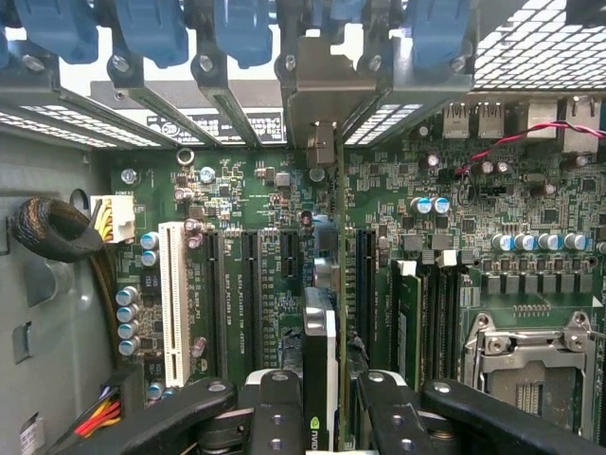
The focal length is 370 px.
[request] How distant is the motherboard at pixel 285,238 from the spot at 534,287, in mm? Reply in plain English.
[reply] The motherboard at pixel 285,238 lies at a distance from the spot at 534,287 of about 138 mm.
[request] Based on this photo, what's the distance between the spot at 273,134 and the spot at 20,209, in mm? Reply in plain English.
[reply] Going straight from the spot at 273,134 to the spot at 20,209 covers 117 mm.
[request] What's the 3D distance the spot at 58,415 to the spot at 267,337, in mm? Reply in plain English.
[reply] Straight-line distance, the spot at 58,415 to the spot at 267,337: 102 mm.
